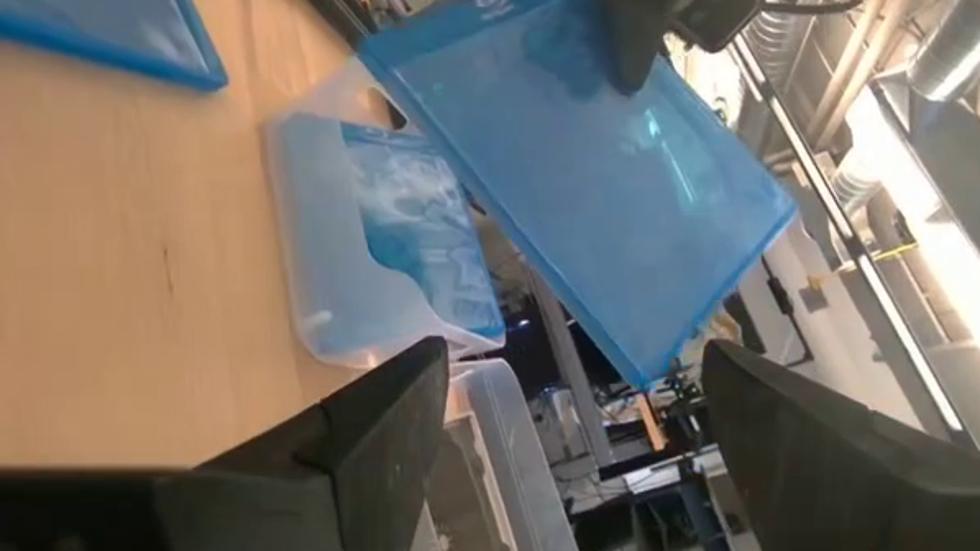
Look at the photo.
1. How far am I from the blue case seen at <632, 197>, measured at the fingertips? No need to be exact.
15 centimetres
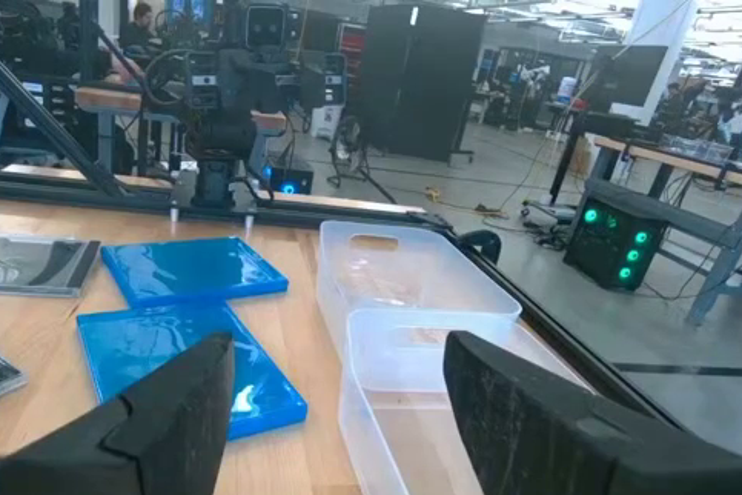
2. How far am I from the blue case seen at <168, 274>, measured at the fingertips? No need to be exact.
44 centimetres
